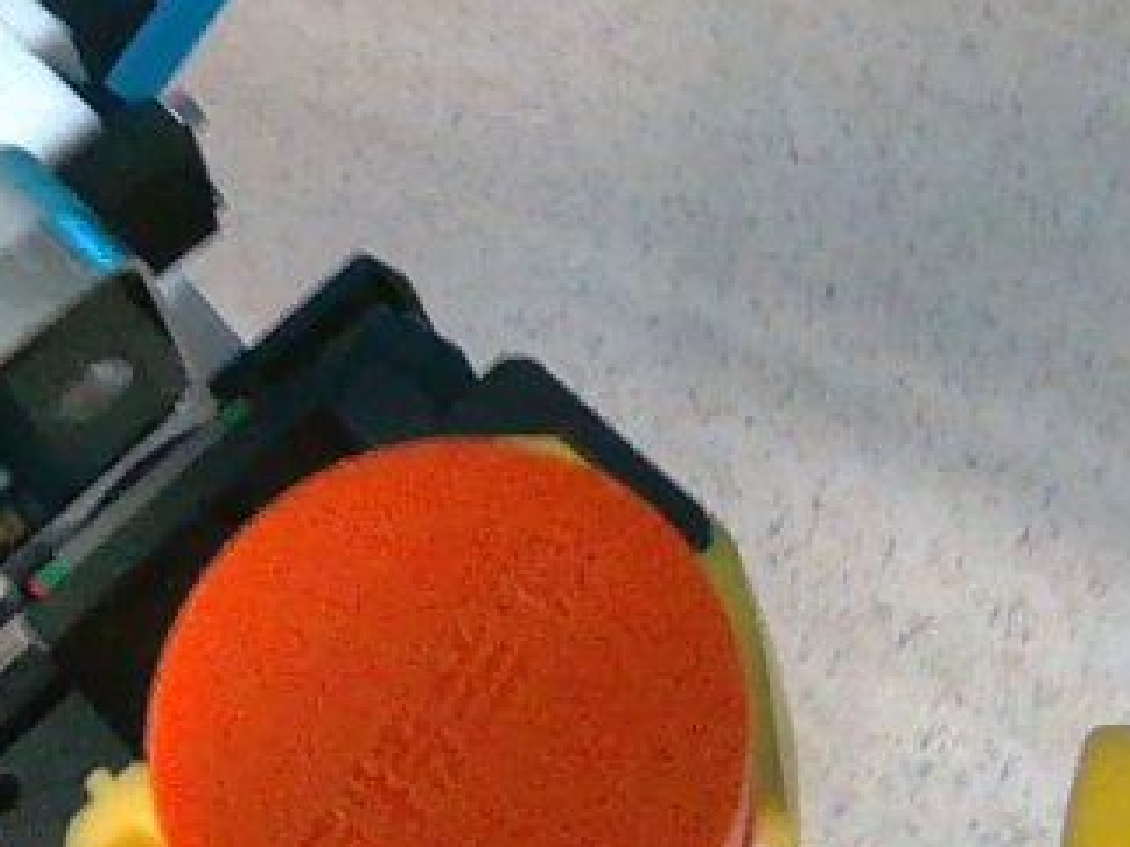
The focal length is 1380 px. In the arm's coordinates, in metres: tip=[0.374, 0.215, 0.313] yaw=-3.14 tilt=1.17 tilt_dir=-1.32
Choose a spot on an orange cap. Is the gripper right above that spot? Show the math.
Orange cap: at (449, 705)
Spot straight below the gripper: (551, 831)
Error right in the picture ~ -0.007 m
Error up in the picture ~ 0.010 m
Picture right, in the arm's axes = (cos(yaw), sin(yaw)) = (cos(-3.14), sin(-3.14)) = (-1.000, -0.002)
Picture up, in the arm's axes = (-sin(yaw), cos(yaw)) = (0.002, -1.000)
Move = error right * picture right + error up * picture up = -0.007 * (-1.000, -0.002) + 0.010 * (0.002, -1.000) = (0.007, -0.010) m
Target = tip + move = (0.374, 0.215) + (0.007, -0.010) = (0.381, 0.205) m
Distance to move = sqrt(0.007**2 + (-0.010)**2) = 0.012 m
Lined up (within 0.02 m)? 0.012 < 0.02, so yes
